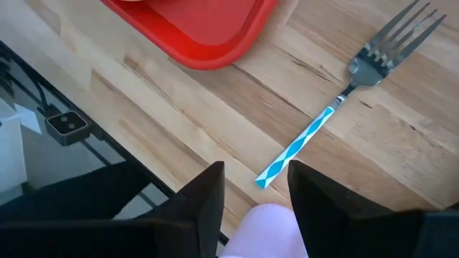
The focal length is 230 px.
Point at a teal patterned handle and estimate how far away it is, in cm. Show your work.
Pixel: (267, 176)
Opposite edges: (258, 185), (345, 97)
Apparent size = sqrt((345 - 258)^2 + (185 - 97)^2) = 124 px
Real size ≈ 13.1 cm
Distance = focal length * real size / apparent size = 230 * 13.1 / 124 = 24.3 cm
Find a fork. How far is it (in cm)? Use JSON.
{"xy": [380, 56], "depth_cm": 17.9}
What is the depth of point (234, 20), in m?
0.22
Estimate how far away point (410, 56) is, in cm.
17.2
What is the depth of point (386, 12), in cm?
16.9
